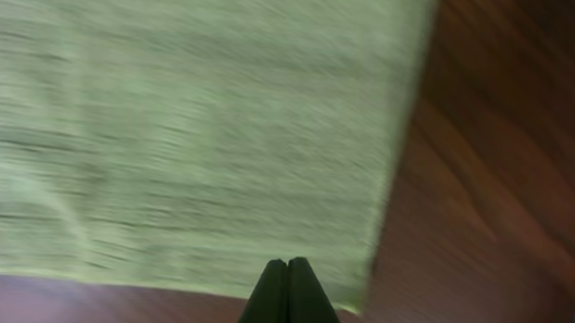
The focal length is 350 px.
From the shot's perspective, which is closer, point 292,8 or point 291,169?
point 292,8

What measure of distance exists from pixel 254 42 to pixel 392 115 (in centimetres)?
7.5

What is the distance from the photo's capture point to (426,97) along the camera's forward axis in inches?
6.73

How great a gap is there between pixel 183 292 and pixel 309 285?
0.152 metres

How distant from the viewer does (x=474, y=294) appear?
0.686 feet

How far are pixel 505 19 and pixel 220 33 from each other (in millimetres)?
131

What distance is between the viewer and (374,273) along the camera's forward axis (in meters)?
0.204

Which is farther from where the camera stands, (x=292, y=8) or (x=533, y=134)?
(x=533, y=134)

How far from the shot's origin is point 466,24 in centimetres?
16.1

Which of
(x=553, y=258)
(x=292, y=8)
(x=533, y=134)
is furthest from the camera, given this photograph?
(x=553, y=258)

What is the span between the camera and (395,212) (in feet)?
0.627

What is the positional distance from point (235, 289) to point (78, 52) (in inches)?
5.88

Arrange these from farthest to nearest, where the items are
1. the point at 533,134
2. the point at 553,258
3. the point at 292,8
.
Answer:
the point at 553,258 > the point at 533,134 > the point at 292,8

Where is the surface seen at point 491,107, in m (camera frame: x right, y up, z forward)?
(0.100, 0.027, 0.173)

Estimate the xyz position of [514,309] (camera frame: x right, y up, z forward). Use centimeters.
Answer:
(13.6, -8.9, 21.3)

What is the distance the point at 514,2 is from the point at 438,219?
11.1cm

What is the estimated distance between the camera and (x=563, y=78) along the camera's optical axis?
0.169 m

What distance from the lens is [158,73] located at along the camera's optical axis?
0.166m

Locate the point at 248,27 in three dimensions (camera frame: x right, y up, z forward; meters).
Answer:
(-0.018, 0.061, 0.160)

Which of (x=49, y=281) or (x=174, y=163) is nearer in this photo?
(x=174, y=163)

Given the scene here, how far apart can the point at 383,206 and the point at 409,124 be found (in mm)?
45

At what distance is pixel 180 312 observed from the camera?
211mm

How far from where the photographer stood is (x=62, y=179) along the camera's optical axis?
0.183 meters
